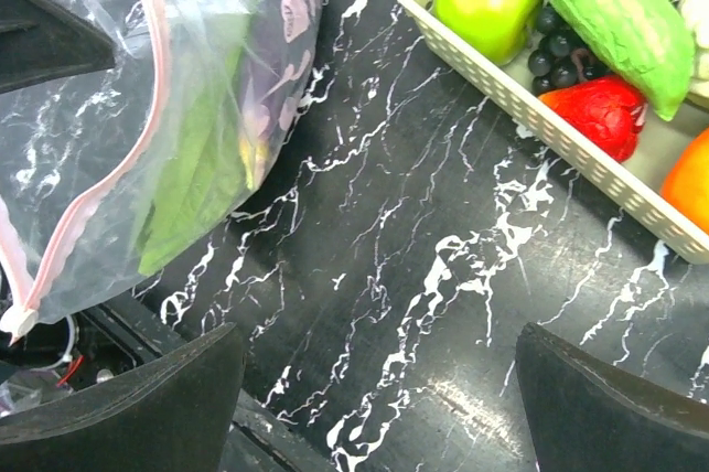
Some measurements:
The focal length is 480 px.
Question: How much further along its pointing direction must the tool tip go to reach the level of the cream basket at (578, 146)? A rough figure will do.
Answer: 0.17 m.

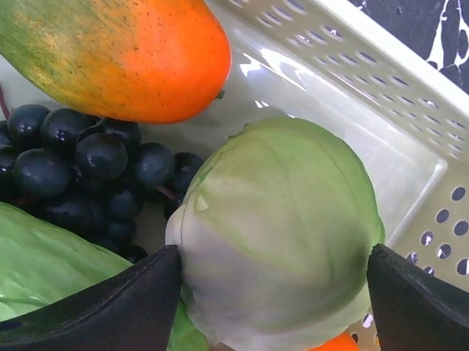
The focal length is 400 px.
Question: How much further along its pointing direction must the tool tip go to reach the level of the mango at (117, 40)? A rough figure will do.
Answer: 0.04 m.

